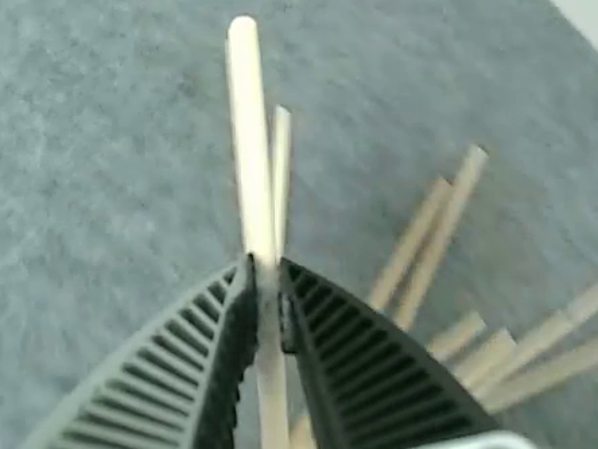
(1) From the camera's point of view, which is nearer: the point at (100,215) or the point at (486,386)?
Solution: the point at (100,215)
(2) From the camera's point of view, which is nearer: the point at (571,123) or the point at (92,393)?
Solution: the point at (92,393)
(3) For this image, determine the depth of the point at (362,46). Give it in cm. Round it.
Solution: 33cm
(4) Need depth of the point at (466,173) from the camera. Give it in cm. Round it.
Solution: 35cm
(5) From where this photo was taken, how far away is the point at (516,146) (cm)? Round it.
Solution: 36cm
